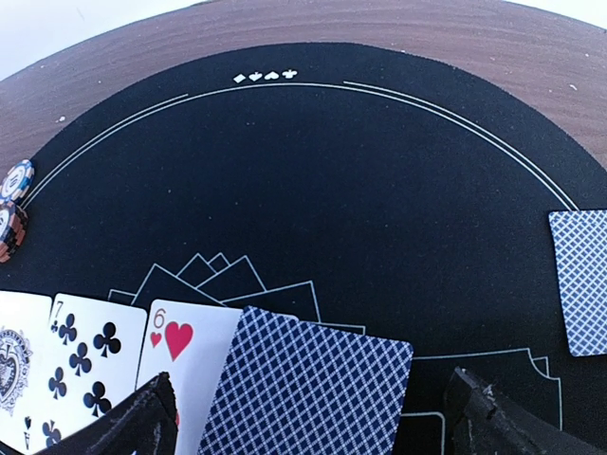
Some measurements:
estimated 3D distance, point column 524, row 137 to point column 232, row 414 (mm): 188
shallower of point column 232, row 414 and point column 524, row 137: point column 232, row 414
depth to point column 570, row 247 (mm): 110
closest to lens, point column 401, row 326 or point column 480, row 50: point column 401, row 326
